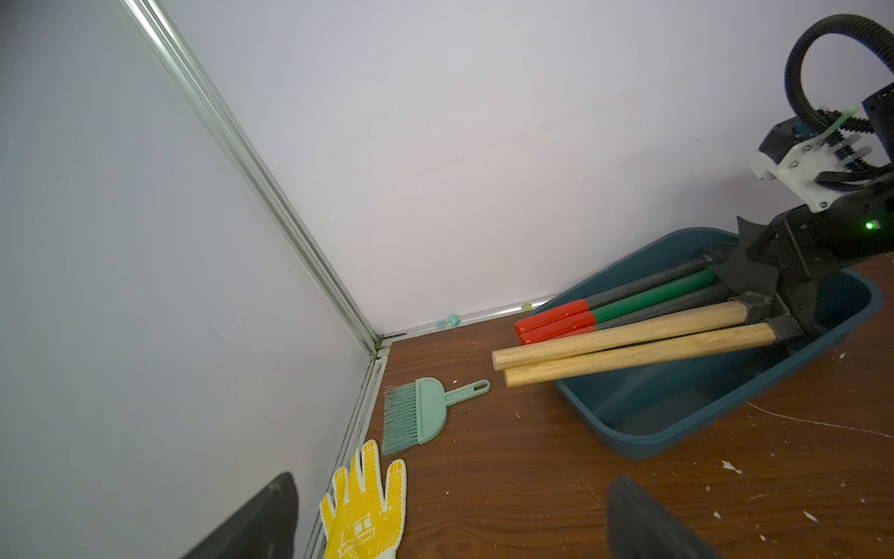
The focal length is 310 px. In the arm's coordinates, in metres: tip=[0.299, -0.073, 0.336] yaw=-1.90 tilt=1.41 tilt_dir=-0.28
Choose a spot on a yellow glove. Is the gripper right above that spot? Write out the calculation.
Yellow glove: at (362, 508)
Going straight down, the gripper lands: below the picture
Gap right in the picture ≈ -0.226 m
Gap up in the picture ≈ 0.149 m
Picture right, in the arm's axes = (cos(yaw), sin(yaw)) = (cos(-1.90), sin(-1.90)) = (-0.323, -0.946)
Picture up, in the arm's axes = (-sin(yaw), cos(yaw)) = (0.946, -0.323)
Move = gap right · picture right + gap up · picture up = -0.226 · (-0.323, -0.946) + 0.149 · (0.946, -0.323) = (0.214, 0.166) m
Goal = tip + move = (0.299, -0.073) + (0.214, 0.166) = (0.513, 0.093) m
Distance to move = √(0.214² + 0.166²) = 0.271 m
Lined up (within 0.02 m)? 0.271 ≥ 0.02, so no
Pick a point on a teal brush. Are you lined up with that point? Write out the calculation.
Teal brush: at (421, 411)
Going straight down, the gripper lands: below the picture
Gap right in the picture ≈ -0.143 m
Gap up in the picture ≈ 0.272 m
Picture right, in the arm's axes = (cos(yaw), sin(yaw)) = (cos(-1.90), sin(-1.90)) = (-0.323, -0.946)
Picture up, in the arm's axes = (-sin(yaw), cos(yaw)) = (0.946, -0.323)
Move = gap right · picture right + gap up · picture up = -0.143 · (-0.323, -0.946) + 0.272 · (0.946, -0.323) = (0.304, 0.047) m
Goal = tip + move = (0.299, -0.073) + (0.304, 0.047) = (0.603, -0.026) m
Distance to move = √(0.304² + 0.047²) = 0.308 m
Lined up (within 0.02 m)? 0.308 ≥ 0.02, so no
